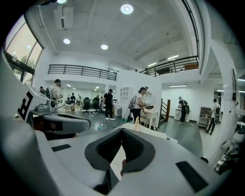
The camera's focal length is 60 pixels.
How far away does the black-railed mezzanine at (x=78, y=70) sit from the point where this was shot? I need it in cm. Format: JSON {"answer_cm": 354.3}
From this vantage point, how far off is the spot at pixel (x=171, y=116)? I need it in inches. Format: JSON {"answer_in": 138.9}
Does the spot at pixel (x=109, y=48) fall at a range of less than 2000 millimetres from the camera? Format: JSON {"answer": false}
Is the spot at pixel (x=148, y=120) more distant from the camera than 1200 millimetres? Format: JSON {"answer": true}
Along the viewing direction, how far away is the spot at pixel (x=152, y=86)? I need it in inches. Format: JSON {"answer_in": 89.1}
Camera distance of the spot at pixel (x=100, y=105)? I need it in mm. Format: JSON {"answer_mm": 4218}
